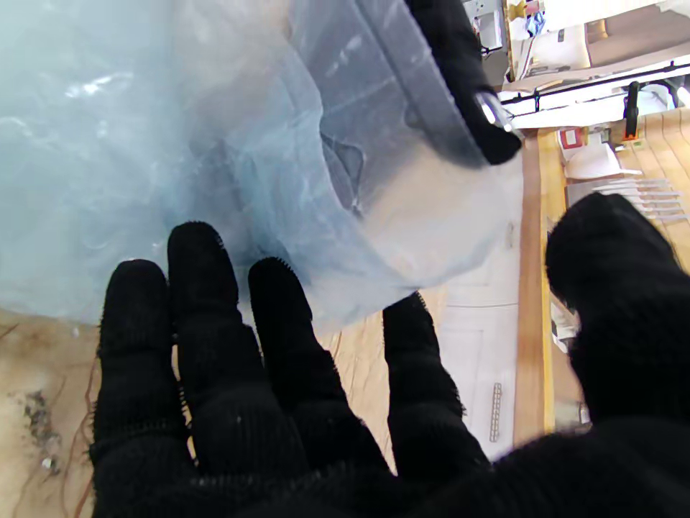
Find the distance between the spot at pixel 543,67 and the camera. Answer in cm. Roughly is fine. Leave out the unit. 219
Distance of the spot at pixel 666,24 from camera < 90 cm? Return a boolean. false
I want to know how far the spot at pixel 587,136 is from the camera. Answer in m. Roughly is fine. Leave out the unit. 0.89
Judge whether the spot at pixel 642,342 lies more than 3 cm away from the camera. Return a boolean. true
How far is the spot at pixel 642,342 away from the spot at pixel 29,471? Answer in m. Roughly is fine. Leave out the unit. 0.19
